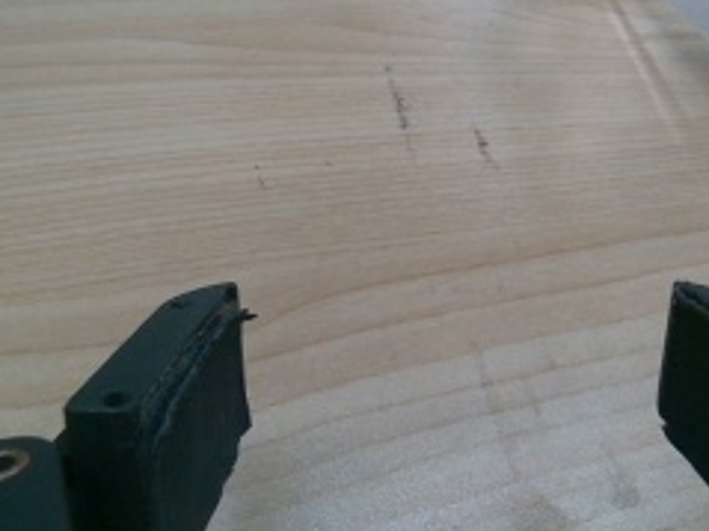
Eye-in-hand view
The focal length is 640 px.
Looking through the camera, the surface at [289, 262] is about 15.2 cm away.
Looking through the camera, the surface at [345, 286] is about 14.9 cm away.
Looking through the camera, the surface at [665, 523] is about 11.8 cm away.
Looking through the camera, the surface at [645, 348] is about 14.2 cm away.
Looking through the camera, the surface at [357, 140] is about 17.8 cm away.
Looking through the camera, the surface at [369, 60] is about 20.0 cm away.
